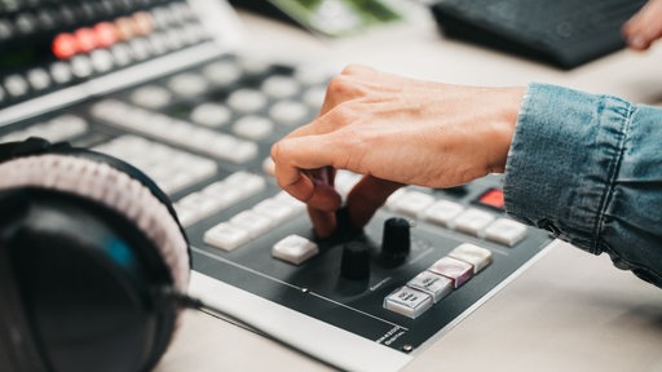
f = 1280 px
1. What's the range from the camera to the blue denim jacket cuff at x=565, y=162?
0.720 m.
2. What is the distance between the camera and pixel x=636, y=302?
0.746 m.
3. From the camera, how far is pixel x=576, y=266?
0.788 m.
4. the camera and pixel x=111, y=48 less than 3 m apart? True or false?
True.
